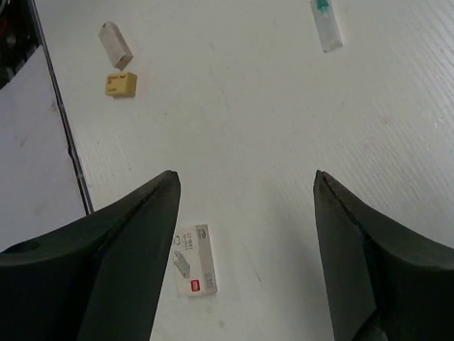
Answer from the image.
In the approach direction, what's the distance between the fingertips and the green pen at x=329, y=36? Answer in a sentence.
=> Moving straight along its axis, the tool tip reaches the level of the green pen at x=329, y=36 after 15.5 cm.
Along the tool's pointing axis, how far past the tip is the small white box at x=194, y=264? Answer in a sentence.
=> The gripper's remaining advance to be level with the small white box at x=194, y=264 is 3.2 cm.
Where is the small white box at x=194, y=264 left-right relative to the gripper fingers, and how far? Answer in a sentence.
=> The left/right displacement of the small white box at x=194, y=264 relative to the tool tip is 4.8 cm to the left.
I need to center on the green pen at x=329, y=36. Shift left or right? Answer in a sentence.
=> Aligning the TCP with the green pen at x=329, y=36 requires a shift to the right.
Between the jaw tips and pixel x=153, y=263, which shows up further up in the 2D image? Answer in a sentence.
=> The jaw tips are further up in the 2D image.
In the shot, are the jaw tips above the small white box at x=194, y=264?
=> Yes.
